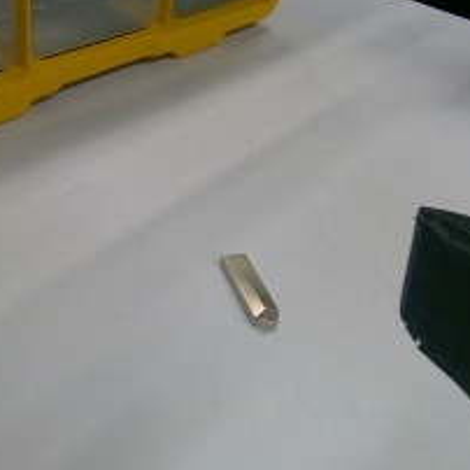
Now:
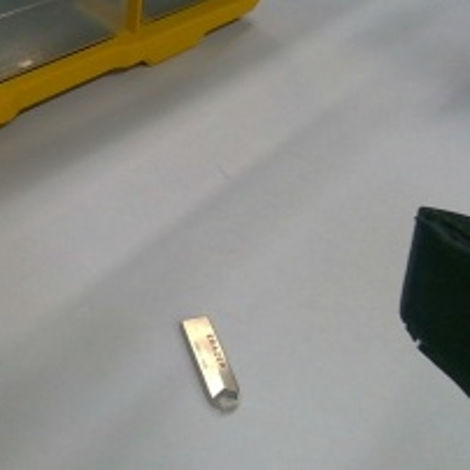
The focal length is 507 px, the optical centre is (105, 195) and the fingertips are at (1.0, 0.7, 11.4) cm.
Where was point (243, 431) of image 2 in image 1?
[283, 347]
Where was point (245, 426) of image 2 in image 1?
[285, 345]
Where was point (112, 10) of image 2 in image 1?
[144, 5]
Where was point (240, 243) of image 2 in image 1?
[270, 200]
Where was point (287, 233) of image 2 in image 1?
[311, 194]
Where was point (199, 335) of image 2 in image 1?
[239, 269]
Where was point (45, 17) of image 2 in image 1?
[81, 10]
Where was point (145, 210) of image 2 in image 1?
[181, 171]
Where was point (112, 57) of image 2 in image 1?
[145, 45]
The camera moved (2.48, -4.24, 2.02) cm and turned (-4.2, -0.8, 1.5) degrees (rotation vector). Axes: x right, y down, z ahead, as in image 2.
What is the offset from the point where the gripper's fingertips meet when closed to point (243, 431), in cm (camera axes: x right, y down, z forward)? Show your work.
In image 1: (283, 347)
Lens distortion: small
With the camera's turn undone = (283, 347) rotated by (4.2, 0.8, -1.5) degrees = (291, 303)
Parallax in y = 303 - 431 = -128 px
Pixels from centre = 303 - 195 = 108 px
Depth = (focal length × move down - pixels from centre × move ahead) / parallax = (507 × (-4.24) - 108 × 2.02) / (-128) = (-2149.68 - 218.16) / (-128) = -2367.84 / (-128) = 18.5 cm
Right of the camera = (x - centre x) × depth / focal length = (243 - 105) × 18.5 / 507 = 5.0 cm
Down from the camera = (y - centre y) × depth / focal length = (431 - 195) × 18.5 / 507 = 8.6 cm
From the fingertips = (right, down, depth) - fingertips = (5.0, 8.6, 18.5) - (1.0, 0.7, 11.4) = (4.0, 7.9, 7.1) cm
Would closing now pinch that exact spot? no
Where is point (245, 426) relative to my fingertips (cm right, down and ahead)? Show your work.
In image 1: (285, 345)
Lens distortion: small
With the camera's turn undone = (285, 345) rotated by (4.2, 0.8, -1.5) degrees = (293, 301)
Parallax in y = 301 - 426 = -125 px
Pixels from centre = 301 - 195 = 106 px
Depth = (focal length × move down - pixels from centre × move ahead) / parallax = (507 × (-4.24) - 106 × 2.02) / (-125) = (-2149.68 - 214.12) / (-125) = -2363.8 / (-125) = 18.9 cm
Right of the camera = (x - centre x) × depth / focal length = (245 - 105) × 18.9 / 507 = 5.2 cm
Down from the camera = (y - centre y) × depth / focal length = (426 - 195) × 18.9 / 507 = 8.6 cm
From the fingertips = (right, down, depth) - fingertips = (5.2, 8.6, 18.9) - (1.0, 0.7, 11.4) = (4.2, 7.9, 7.5) cm
Would closing now pinch that exact spot? no
